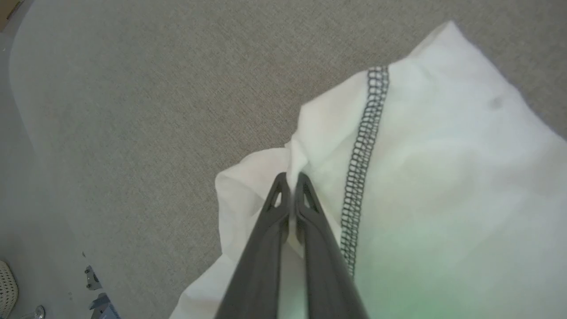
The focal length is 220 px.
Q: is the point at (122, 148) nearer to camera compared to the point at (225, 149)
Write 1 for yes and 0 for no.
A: 0
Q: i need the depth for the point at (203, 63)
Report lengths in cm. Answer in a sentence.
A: The camera sees the point at (203, 63) at a depth of 15.6 cm.
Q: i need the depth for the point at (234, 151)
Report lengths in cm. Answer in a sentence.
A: Measured from the camera, the point at (234, 151) is 13.9 cm away.
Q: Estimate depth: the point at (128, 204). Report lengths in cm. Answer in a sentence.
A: By my estimate, the point at (128, 204) is 15.5 cm from the camera.
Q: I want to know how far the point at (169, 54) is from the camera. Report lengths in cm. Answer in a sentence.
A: Looking through the camera, the point at (169, 54) is about 16.4 cm away.
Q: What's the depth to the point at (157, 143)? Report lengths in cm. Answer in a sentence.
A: The point at (157, 143) appears at a camera distance of 15.4 cm.
